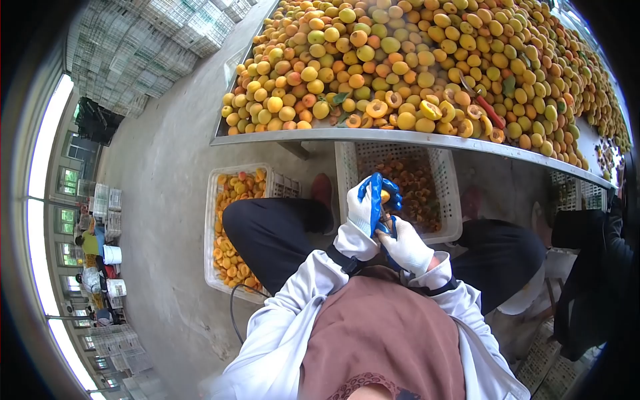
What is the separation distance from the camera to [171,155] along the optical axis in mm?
1393

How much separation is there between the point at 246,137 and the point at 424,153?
0.68 metres

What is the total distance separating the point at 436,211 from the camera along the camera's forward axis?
2.262 ft

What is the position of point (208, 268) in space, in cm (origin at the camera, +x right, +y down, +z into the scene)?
(-53.1, 30.8, 75.9)

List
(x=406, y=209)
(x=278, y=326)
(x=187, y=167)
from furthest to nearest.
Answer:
(x=187, y=167)
(x=406, y=209)
(x=278, y=326)

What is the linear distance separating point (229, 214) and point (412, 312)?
16.90 inches

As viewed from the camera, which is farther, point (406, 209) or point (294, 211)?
point (406, 209)

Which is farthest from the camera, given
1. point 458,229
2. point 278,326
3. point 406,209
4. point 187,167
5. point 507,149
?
point 187,167

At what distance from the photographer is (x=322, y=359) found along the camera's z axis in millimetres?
193

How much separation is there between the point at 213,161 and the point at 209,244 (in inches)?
23.75

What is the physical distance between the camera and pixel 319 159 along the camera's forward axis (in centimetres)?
95.6

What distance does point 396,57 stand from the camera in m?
0.39

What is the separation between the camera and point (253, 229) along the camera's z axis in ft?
1.45

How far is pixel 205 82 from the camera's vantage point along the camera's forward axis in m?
1.34

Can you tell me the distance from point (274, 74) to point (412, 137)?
1.366 ft

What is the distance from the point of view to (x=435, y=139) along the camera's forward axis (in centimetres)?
37.2

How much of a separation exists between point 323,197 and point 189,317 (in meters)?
1.40

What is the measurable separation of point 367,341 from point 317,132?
1.400 feet

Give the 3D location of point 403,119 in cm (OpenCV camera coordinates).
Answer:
(16.3, -17.4, 39.8)

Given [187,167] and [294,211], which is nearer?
[294,211]

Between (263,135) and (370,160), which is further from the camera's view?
(370,160)

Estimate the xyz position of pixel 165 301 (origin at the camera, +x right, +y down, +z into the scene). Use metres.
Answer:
(-1.456, 0.915, 1.211)

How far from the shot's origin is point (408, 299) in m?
0.29
